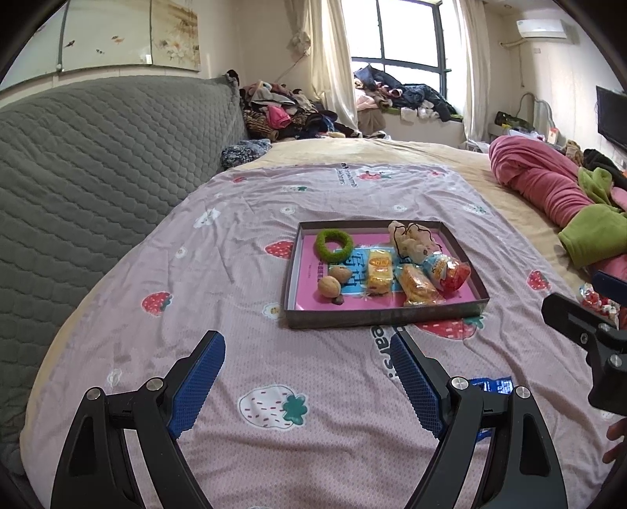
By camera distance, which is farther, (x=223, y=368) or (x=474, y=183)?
(x=474, y=183)

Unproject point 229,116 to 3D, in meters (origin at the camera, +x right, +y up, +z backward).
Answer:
(-0.482, 0.914, -1.191)

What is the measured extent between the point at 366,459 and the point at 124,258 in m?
0.649

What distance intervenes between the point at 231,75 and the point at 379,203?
191.5cm

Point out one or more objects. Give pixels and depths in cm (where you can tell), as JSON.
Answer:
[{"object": "shallow dark tray", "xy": [376, 315], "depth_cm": 30.7}, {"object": "grey quilted headboard", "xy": [98, 164]}]

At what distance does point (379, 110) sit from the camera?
2.204 metres

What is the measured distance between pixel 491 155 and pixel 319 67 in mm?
2032

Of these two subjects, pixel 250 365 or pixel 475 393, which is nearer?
pixel 475 393

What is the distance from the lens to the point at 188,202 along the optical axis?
26.48 inches

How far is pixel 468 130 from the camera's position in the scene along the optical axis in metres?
2.059

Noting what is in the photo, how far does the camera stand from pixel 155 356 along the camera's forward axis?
0.274 metres

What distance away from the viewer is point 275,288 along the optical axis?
1.282ft

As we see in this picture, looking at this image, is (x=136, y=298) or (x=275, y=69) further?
(x=275, y=69)

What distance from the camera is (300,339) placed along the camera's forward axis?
30.9 centimetres

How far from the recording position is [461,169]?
0.890 meters

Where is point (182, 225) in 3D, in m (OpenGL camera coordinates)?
(-0.333, 0.113, -0.567)

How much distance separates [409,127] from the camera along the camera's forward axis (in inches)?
90.86

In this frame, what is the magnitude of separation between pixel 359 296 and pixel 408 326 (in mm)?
88
